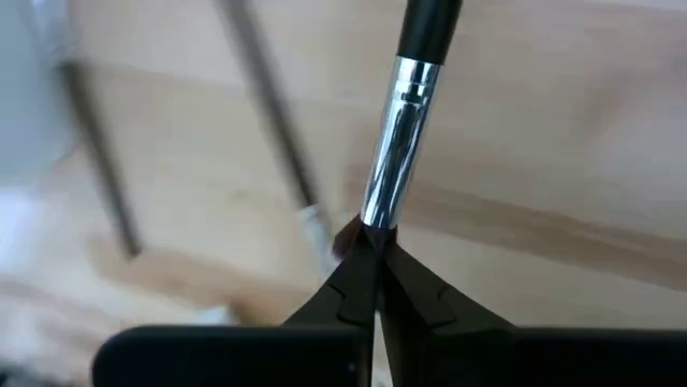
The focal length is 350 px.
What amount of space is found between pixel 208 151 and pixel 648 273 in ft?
0.624

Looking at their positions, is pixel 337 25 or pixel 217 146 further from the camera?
pixel 217 146

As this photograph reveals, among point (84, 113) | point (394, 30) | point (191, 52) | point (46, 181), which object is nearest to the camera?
point (394, 30)

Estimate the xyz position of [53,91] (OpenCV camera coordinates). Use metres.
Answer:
(-0.138, -0.049, 0.164)

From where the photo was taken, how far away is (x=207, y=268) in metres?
0.196

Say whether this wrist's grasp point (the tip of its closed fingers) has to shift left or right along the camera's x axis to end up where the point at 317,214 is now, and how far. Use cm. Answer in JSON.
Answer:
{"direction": "left", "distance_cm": 2.3}

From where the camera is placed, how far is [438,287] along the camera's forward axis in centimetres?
7.3

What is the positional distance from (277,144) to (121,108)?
8.0cm

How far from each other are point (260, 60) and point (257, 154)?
40 millimetres

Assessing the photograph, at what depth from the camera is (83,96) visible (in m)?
0.167

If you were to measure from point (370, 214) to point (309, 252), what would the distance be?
3.12 inches

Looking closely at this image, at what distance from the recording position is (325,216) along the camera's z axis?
0.161 m

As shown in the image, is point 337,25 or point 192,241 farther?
point 192,241

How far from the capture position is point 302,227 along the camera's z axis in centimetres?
16.7

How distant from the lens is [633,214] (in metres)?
0.126

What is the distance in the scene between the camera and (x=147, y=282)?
215 millimetres

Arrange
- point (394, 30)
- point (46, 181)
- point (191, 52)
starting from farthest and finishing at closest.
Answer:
point (46, 181)
point (191, 52)
point (394, 30)

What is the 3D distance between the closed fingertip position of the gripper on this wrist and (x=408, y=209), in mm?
45

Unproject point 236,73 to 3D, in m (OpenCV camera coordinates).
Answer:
(-0.044, -0.050, 0.142)

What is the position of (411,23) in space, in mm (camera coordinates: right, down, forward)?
(16, -40, 81)

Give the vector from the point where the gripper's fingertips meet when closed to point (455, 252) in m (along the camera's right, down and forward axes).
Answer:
(0.038, 0.006, 0.042)

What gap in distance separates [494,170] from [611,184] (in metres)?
0.040

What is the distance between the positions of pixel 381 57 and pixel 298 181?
63 millimetres

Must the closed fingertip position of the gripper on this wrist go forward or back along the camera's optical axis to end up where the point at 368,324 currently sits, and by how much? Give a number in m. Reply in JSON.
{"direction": "back", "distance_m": 0.049}

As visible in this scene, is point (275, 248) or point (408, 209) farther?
point (275, 248)

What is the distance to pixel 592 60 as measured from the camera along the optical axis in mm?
110

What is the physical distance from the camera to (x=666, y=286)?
134 mm
